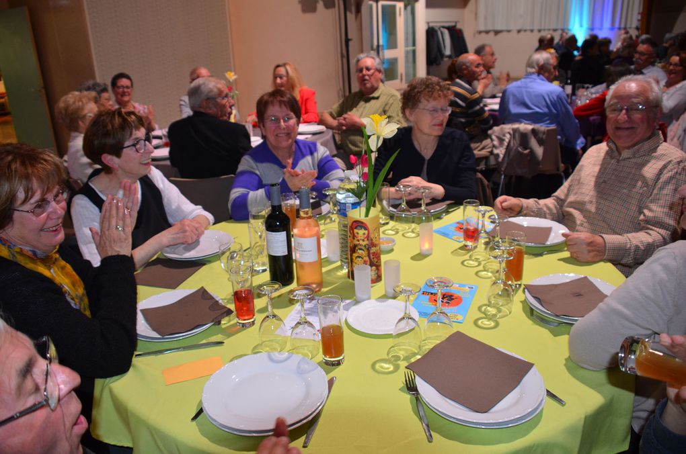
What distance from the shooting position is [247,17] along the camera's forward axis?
754 cm

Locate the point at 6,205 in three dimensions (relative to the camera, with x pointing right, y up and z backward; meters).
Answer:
(-1.09, 0.07, -1.56)

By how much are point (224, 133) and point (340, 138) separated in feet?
5.71

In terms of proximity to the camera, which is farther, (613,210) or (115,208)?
(613,210)

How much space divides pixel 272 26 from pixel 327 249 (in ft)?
21.6

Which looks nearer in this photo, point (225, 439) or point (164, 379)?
point (225, 439)

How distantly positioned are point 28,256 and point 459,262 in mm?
1597

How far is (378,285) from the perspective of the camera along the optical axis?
1.85 meters

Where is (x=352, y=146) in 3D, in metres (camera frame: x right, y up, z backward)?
(0.10, 0.86, -5.18)

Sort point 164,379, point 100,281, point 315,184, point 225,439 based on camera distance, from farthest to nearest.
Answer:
point 315,184
point 100,281
point 164,379
point 225,439

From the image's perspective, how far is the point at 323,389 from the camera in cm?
124

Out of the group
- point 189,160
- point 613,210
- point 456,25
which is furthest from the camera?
point 456,25

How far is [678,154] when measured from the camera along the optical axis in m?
2.23

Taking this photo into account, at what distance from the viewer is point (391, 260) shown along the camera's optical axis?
5.93 ft

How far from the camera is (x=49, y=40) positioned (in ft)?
23.3

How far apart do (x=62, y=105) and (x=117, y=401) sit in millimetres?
3561

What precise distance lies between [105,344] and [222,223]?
1327 mm

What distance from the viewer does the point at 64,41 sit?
22.1 ft

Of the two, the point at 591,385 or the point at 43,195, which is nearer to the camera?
the point at 591,385

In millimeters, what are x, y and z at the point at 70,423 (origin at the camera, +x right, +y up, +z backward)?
(-583, -421, -1030)

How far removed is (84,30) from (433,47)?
22.6 ft

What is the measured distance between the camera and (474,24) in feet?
40.3

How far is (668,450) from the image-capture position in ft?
4.13
